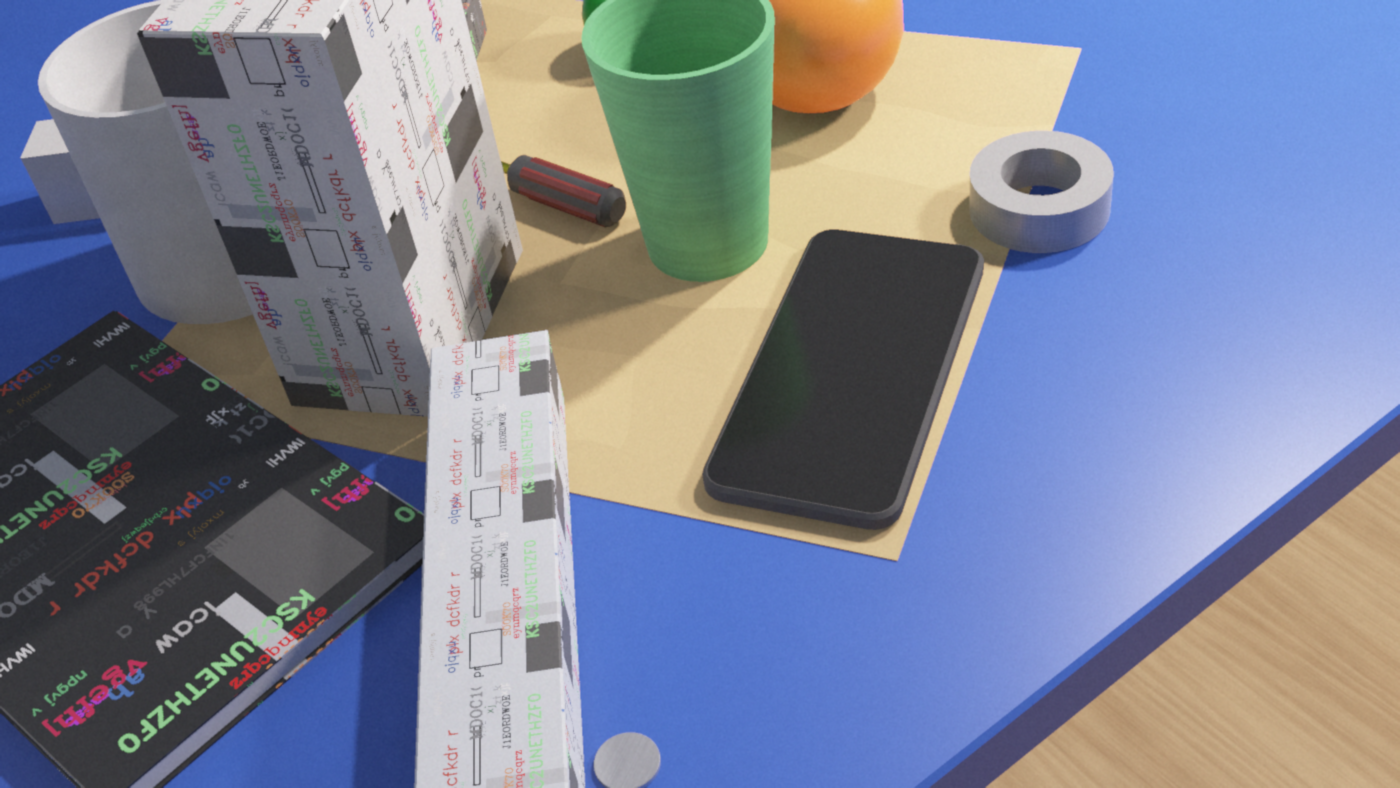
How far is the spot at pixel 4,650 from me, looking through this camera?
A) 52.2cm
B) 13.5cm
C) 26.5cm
A) 52.2cm
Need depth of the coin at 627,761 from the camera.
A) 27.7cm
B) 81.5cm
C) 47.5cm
C) 47.5cm
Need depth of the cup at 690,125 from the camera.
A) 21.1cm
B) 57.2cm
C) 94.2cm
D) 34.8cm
B) 57.2cm
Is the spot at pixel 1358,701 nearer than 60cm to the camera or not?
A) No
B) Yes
A) No
